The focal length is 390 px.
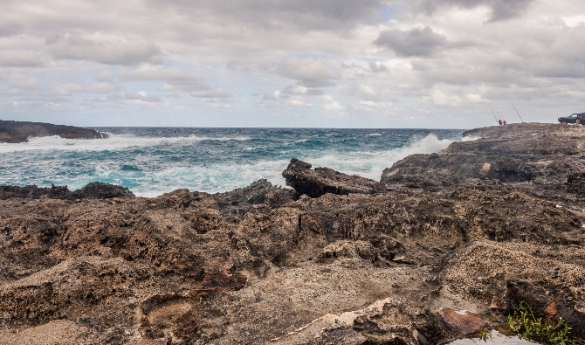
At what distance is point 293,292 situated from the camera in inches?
161

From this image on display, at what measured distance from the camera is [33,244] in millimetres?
5545

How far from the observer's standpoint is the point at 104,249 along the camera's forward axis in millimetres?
5015

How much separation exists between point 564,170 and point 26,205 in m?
14.6

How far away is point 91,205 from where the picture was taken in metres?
7.34

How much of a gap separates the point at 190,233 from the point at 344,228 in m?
2.49

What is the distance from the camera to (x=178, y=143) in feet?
177

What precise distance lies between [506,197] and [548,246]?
7.05ft

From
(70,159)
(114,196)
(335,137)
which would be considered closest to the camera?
(114,196)

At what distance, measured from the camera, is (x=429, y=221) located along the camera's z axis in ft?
21.4

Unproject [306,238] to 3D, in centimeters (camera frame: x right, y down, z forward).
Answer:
(21, 104, 610)

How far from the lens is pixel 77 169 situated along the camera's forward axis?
89.3 ft

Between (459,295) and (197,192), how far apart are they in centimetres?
650

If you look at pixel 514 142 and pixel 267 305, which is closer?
pixel 267 305

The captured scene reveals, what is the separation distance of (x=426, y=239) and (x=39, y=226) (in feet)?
19.6

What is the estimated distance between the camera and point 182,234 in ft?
18.4

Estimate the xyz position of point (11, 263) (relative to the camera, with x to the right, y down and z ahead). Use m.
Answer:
(-3.60, 1.16, 4.99)

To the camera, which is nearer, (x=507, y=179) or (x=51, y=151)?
(x=507, y=179)

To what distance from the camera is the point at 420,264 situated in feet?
17.1

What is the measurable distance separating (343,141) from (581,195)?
152 feet

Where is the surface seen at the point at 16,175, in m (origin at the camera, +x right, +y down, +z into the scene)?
(-16.81, 0.21, 23.68)

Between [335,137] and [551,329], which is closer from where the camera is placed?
[551,329]

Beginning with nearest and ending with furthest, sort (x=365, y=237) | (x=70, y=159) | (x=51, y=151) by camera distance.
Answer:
1. (x=365, y=237)
2. (x=70, y=159)
3. (x=51, y=151)
